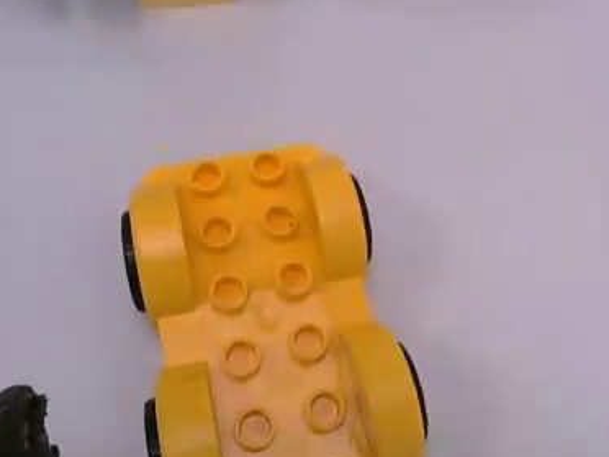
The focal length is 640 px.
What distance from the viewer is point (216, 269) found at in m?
0.159

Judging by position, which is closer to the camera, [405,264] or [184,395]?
[184,395]

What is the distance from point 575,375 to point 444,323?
3.9 centimetres

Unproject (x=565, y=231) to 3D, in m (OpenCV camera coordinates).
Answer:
(0.081, 0.001, 0.193)

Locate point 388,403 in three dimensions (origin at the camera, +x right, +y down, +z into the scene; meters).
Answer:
(0.018, 0.037, 0.139)

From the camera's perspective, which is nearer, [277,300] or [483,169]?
[277,300]

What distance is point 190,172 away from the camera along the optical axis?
16.6cm

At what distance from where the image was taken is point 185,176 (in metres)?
0.169

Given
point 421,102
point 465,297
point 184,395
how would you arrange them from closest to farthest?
1. point 184,395
2. point 465,297
3. point 421,102

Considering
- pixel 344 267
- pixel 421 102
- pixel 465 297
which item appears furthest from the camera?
pixel 421 102

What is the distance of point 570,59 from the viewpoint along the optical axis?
22.1 cm

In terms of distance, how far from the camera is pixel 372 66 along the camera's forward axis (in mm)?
215

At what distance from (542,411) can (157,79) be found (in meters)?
0.152

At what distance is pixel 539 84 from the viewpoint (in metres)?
0.216

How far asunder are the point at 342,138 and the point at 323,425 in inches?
3.69

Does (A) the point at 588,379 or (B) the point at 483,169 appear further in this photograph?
(B) the point at 483,169

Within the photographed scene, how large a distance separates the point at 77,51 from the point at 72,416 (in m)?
0.114

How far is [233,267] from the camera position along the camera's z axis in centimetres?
16.0

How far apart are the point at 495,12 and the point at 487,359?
5.06 inches

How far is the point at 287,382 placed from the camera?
14.8cm

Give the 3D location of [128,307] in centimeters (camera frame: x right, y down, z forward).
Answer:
(-4.7, 2.1, 17.7)

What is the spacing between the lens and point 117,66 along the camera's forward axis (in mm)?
208

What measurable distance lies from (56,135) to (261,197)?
0.238 feet
